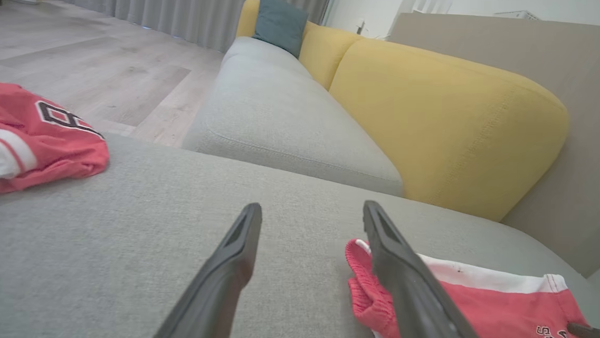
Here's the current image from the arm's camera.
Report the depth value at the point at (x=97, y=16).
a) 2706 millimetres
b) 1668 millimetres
a
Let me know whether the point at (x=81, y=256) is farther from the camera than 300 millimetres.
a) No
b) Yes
a
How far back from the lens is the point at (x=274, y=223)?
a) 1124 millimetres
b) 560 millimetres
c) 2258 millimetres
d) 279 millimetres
d
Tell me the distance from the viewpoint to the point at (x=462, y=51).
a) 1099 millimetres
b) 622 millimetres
a
